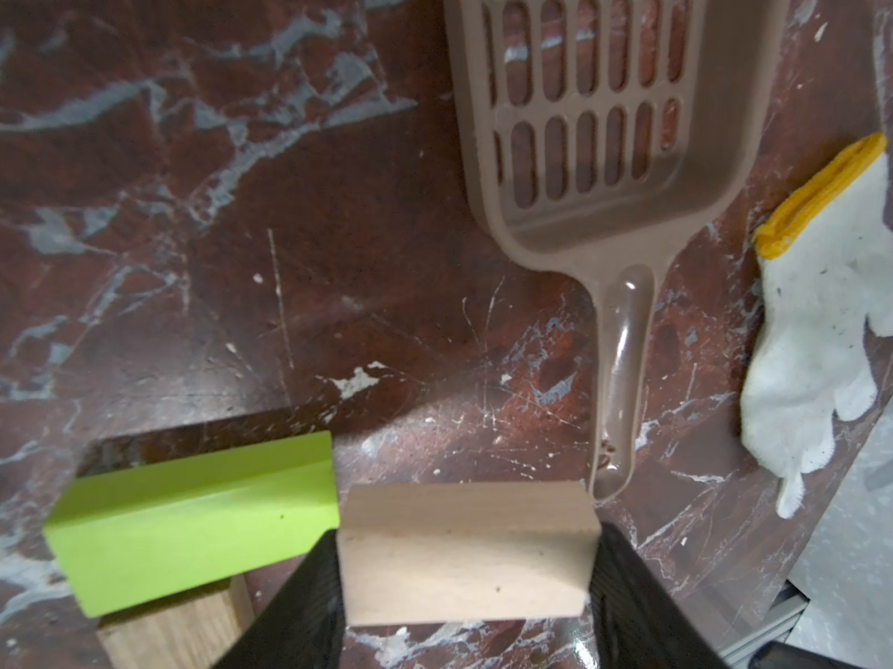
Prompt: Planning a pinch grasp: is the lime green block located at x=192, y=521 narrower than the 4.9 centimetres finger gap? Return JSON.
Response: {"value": true}

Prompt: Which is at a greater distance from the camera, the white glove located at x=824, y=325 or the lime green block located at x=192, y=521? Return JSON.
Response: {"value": "white glove"}

